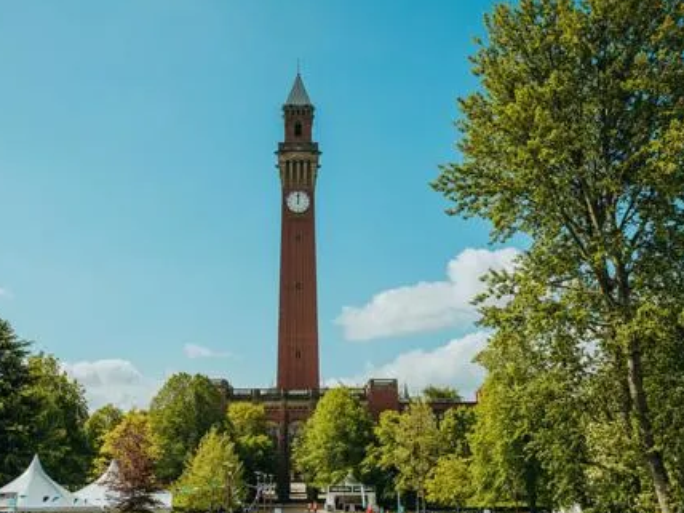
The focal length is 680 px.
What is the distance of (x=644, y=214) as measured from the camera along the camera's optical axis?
56.9 feet

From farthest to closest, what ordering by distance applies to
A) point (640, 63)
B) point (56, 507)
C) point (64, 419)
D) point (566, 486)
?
point (64, 419) > point (56, 507) > point (566, 486) > point (640, 63)

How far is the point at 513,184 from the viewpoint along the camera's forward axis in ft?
60.0

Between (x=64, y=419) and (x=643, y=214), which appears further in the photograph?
(x=64, y=419)

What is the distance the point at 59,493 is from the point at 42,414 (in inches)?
591

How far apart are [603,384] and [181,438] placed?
55.4 m

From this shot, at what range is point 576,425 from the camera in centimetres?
2210

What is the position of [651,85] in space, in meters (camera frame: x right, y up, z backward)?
(7.42, 4.11, -16.87)

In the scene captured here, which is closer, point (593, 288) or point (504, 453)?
point (593, 288)

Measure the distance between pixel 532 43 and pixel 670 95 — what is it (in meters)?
3.69

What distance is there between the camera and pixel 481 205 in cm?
1933

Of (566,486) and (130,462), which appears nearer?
(566,486)

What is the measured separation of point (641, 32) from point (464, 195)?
6.05 metres

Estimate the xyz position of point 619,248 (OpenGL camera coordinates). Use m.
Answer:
(6.49, 0.19, -16.41)

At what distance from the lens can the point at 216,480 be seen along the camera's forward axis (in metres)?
46.2

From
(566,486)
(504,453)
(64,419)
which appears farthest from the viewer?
(64,419)

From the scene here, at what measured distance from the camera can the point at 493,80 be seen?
19152mm

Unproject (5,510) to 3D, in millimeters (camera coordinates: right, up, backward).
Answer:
(-15554, -11758, -30743)

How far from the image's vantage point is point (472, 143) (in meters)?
19.2

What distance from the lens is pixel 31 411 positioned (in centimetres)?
4172

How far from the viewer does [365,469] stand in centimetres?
6287

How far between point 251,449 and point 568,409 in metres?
54.0

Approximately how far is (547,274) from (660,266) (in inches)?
101
